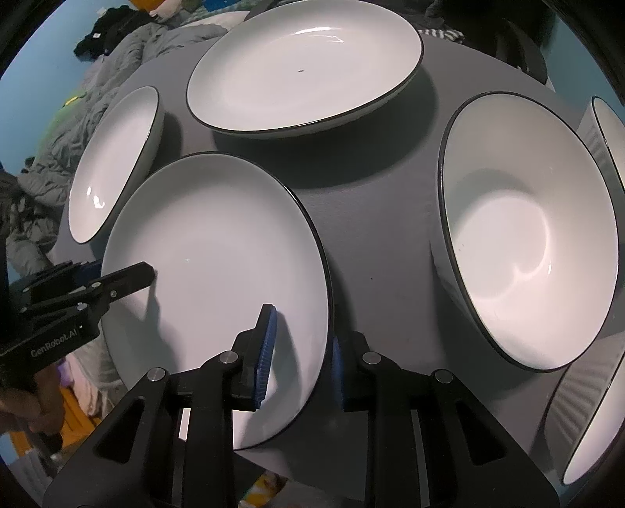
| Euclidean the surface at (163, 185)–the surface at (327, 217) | 9.9 cm |
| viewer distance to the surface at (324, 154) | 12.8 cm |
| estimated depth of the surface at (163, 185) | 12.4 cm |
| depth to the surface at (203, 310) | 12.5 cm |
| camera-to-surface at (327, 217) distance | 12.3 cm |
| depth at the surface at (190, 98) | 11.8 cm |
